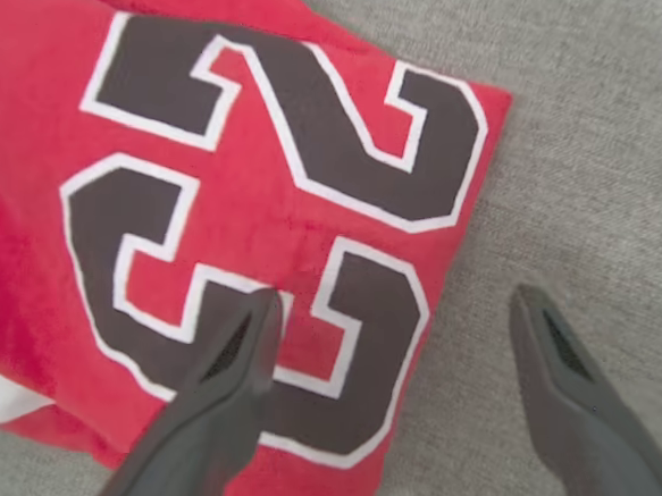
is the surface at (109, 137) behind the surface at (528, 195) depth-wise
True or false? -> false
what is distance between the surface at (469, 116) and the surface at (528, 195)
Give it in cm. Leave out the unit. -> 3.2
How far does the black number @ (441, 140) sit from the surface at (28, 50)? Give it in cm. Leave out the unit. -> 9.1
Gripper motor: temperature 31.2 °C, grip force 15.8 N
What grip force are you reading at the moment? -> My grip force reading is 15.8 N.
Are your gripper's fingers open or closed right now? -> My gripper's fingers are open, with a wide gap between them.
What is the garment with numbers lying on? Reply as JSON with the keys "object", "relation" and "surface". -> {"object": "garment with numbers", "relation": "on", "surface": "grey woven fabric"}
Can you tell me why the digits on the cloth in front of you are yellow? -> They're black with white outlines, not yellow.
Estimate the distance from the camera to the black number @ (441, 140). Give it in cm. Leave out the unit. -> 12.1
